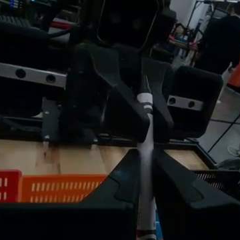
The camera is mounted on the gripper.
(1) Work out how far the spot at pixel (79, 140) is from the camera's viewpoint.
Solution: 490 mm
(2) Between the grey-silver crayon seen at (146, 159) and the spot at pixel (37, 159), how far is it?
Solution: 378 mm
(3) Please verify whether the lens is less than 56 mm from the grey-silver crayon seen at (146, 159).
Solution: no
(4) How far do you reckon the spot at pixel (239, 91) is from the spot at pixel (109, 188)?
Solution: 5297 mm
